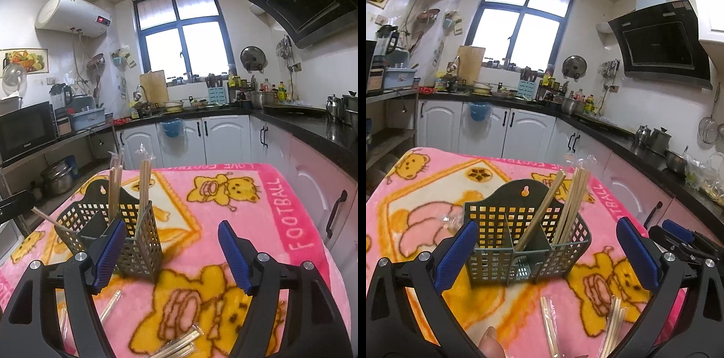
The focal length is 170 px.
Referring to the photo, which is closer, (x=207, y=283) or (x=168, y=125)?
(x=207, y=283)

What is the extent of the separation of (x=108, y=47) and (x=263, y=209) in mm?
2162

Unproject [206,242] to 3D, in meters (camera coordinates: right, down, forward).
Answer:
(0.056, 0.124, 0.316)

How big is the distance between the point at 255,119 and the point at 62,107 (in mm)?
1427

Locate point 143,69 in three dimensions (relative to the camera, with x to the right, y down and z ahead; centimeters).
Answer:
(-43.5, -139.7, 179.6)

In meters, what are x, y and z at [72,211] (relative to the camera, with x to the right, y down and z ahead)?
(-0.209, 0.063, 0.280)

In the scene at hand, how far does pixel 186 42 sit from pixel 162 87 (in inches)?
27.58

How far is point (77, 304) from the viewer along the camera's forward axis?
41mm

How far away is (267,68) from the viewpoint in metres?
1.389

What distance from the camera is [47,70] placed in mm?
953

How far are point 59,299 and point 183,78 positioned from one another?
213.1cm

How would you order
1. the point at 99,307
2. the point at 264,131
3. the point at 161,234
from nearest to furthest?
the point at 99,307 → the point at 161,234 → the point at 264,131

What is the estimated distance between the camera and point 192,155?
59.37 inches

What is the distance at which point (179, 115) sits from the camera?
137.2 cm

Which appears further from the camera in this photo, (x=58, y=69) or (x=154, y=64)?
(x=154, y=64)

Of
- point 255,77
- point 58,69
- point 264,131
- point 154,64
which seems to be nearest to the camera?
point 264,131

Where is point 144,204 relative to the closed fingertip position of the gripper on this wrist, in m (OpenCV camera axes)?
(-0.046, -0.001, 0.110)

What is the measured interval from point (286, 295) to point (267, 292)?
206 millimetres

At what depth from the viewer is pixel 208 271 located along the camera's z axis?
9.40 inches

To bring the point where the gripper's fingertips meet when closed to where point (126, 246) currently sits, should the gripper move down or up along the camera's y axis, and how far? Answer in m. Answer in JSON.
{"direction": "down", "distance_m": 0.057}

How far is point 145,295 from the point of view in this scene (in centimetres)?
22.1

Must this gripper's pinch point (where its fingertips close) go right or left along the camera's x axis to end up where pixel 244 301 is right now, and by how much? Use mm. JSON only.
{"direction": "right", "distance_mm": 102}

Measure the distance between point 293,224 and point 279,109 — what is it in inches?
28.69

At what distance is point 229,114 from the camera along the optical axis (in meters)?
1.277

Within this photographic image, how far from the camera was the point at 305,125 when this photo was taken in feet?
1.348

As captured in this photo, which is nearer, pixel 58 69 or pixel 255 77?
pixel 58 69

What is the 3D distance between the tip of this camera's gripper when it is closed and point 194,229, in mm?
240
